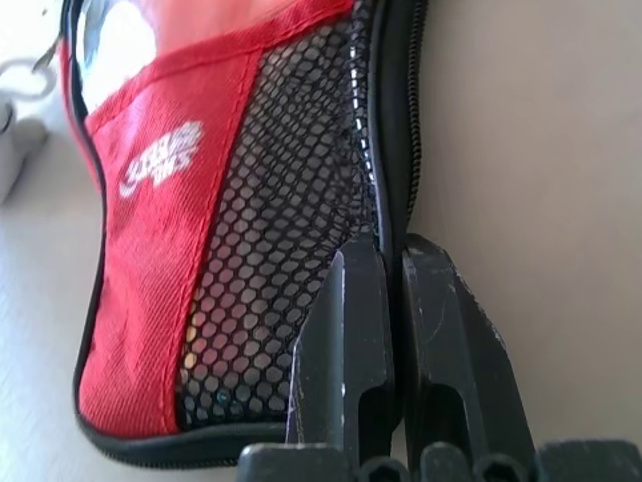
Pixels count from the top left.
What's the depth to pixel 350,175?
[1] 317 millimetres
[2] 494 millimetres
[3] 204 millimetres
[4] 131 millimetres
=> 4
How far back from the lens is pixel 188,40?
[1] 179 millimetres
[2] 45 millimetres
[3] 90 millimetres
[4] 22 millimetres
=> 1
I'm trying to figure out if pixel 556,452 or pixel 366,344 is closer to the camera. Which?
[1] pixel 366,344
[2] pixel 556,452
=> 2
